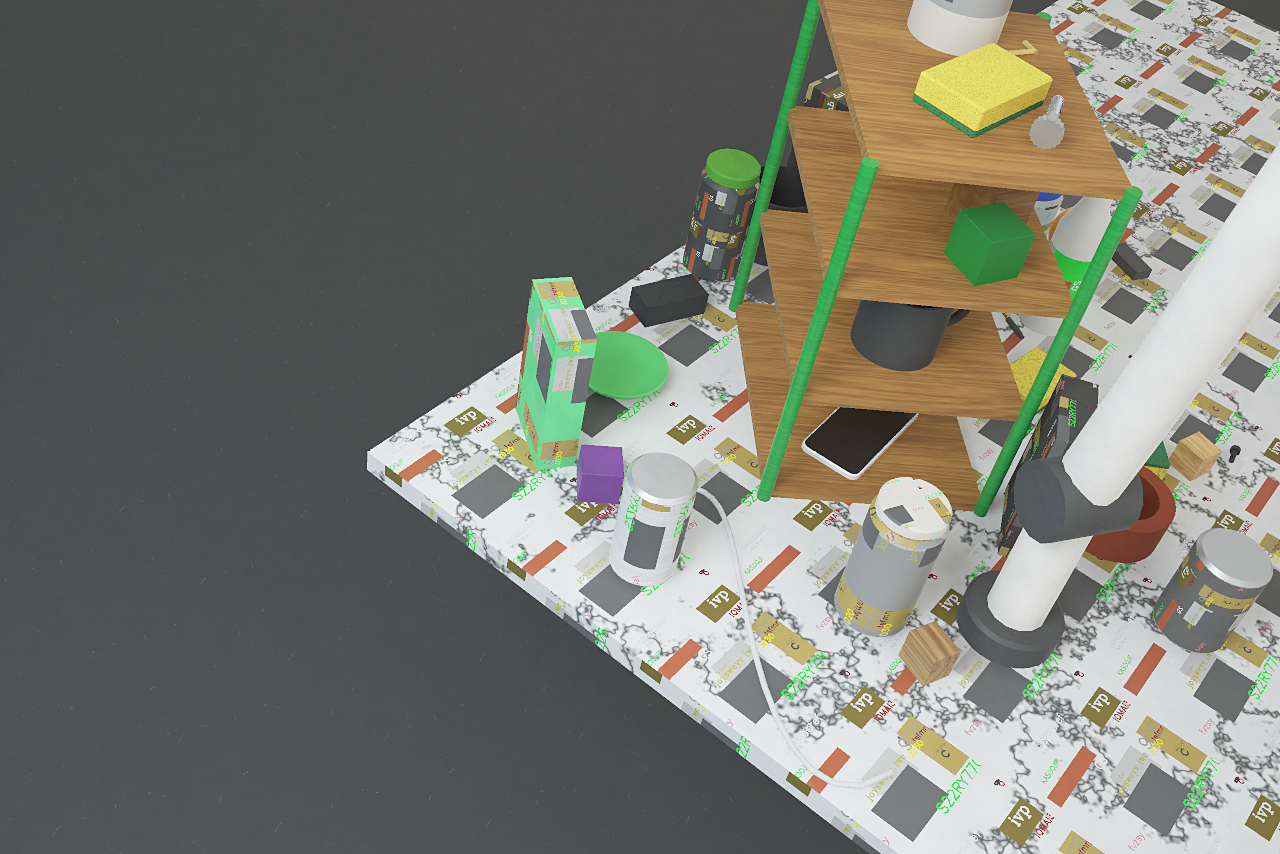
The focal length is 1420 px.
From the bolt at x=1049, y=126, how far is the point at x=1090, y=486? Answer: Close to 0.31 m.
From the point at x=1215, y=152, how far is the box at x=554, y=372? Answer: Close to 1.27 m.
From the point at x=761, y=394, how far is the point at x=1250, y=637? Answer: Close to 0.55 m.
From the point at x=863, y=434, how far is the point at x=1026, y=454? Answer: Close to 0.17 m.
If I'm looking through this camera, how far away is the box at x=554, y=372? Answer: 1.34 m.
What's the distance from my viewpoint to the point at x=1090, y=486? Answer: 1.19 m or so.
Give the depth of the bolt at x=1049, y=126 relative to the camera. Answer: 1.22 m.
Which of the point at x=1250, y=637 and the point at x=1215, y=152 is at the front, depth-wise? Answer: The point at x=1250, y=637 is the nearer one.
